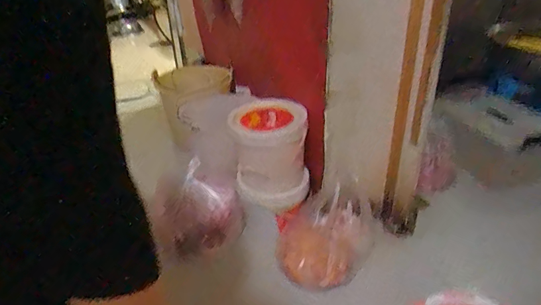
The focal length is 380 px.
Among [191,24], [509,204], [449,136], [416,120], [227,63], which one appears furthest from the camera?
[191,24]

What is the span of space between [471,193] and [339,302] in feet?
2.555

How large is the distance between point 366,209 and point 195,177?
587 millimetres

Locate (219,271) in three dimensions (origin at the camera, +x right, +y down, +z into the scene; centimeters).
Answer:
(-15.9, 37.4, 118.4)

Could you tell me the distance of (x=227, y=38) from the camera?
166.7 centimetres

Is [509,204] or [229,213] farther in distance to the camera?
[509,204]

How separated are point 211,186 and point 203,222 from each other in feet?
0.393

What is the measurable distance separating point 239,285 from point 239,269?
0.155 ft

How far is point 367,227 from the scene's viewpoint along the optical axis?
125.0 centimetres

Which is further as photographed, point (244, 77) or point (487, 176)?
point (244, 77)

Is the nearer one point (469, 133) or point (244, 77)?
point (469, 133)

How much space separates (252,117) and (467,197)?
38.34 inches

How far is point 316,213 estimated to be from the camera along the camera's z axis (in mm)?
1191

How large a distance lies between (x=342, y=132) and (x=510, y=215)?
70.0 centimetres

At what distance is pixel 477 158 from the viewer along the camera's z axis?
1.469 m

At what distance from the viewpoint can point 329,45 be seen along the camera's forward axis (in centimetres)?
100.1

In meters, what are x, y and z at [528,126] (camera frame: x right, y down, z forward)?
(0.852, -0.084, 1.246)

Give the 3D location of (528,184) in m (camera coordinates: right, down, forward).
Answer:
(0.905, 0.113, 1.323)

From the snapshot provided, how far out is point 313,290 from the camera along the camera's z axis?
1.132 meters

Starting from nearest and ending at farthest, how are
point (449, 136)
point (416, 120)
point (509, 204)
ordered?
1. point (416, 120)
2. point (509, 204)
3. point (449, 136)

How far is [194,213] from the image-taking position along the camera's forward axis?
1.237 meters

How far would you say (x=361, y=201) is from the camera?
1283 mm

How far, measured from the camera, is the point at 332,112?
130.9cm
